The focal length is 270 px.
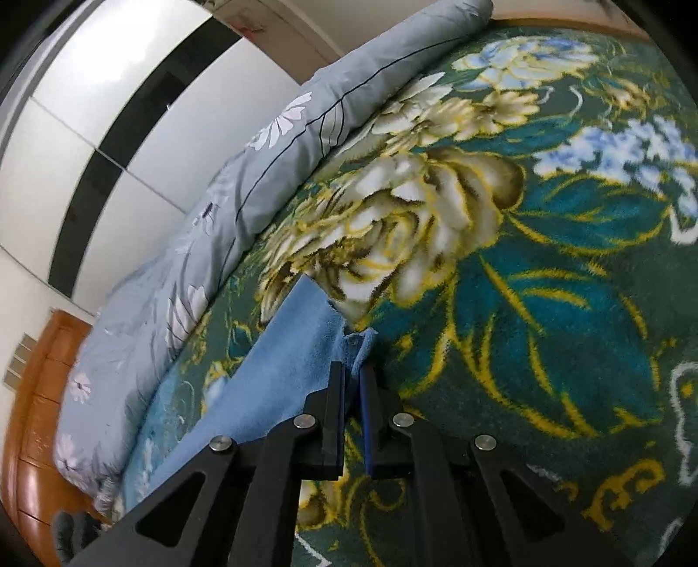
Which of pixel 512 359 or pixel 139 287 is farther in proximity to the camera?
pixel 139 287

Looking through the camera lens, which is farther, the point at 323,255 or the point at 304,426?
the point at 323,255

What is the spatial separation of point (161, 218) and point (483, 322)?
178.4 cm

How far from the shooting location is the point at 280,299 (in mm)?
209

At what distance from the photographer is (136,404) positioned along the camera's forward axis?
0.377 m

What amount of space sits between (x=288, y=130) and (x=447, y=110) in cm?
20.1

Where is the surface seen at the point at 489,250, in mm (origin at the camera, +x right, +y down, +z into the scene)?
(66, -23, 111)

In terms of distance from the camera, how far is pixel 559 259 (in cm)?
8.5

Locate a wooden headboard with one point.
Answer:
(31, 415)

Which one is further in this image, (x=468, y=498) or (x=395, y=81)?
(x=395, y=81)

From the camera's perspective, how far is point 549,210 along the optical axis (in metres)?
0.096

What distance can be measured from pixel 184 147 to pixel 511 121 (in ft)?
5.437

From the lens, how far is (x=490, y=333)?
0.310 feet

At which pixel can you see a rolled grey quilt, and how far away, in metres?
(262,175), 0.288 metres

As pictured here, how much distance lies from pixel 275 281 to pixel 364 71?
0.292m

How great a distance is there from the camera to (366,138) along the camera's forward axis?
0.256 metres

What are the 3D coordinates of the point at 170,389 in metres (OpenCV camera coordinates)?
(-0.270, 0.138, 0.325)

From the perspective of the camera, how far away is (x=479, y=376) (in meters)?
0.090

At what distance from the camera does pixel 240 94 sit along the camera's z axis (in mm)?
1115

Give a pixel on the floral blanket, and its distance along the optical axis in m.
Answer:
(545,271), 0.088 m
